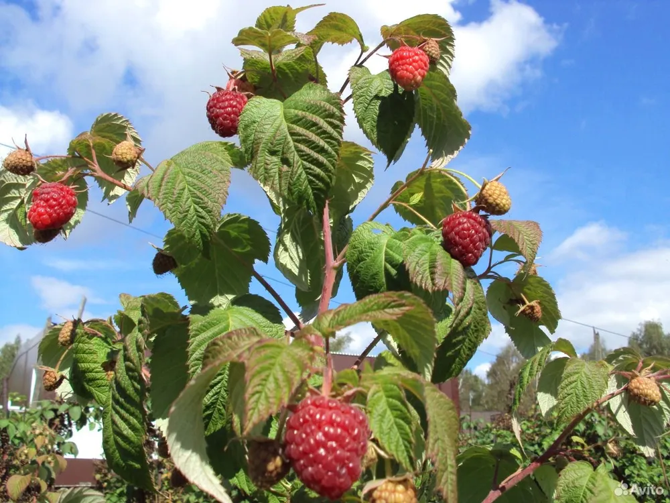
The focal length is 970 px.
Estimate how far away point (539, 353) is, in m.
0.476
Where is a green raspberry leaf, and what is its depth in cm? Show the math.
Position in the image: (128, 417)
Endpoints: (128, 481), (132, 332)
Apparent size = √((132 - 128)² + (481 - 332)²) = 149 px
Actual size ≈ 6.0 cm
Distance from the camera = focal length × actual size / apparent size = 970 × 6.0 / 149 = 39.1 cm
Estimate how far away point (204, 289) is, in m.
0.459
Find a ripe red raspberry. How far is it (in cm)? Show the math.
Position in the image: (466, 236)
Endpoints: (463, 211), (468, 266)
Apparent size = √((468 - 463)² + (266 - 211)²) = 55 px
Actual size ≈ 2.2 cm
Distance from the camera = focal length × actual size / apparent size = 970 × 2.2 / 55 = 38.8 cm
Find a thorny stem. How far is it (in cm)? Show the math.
Position in the image: (385, 206)
Endpoints: (333, 266), (432, 151)
Apparent size = √((432 - 333)² + (266 - 151)²) = 152 px
Actual size ≈ 7.0 cm
Distance from the camera = focal length × actual size / apparent size = 970 × 7.0 / 152 = 44.7 cm
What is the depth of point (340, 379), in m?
0.333
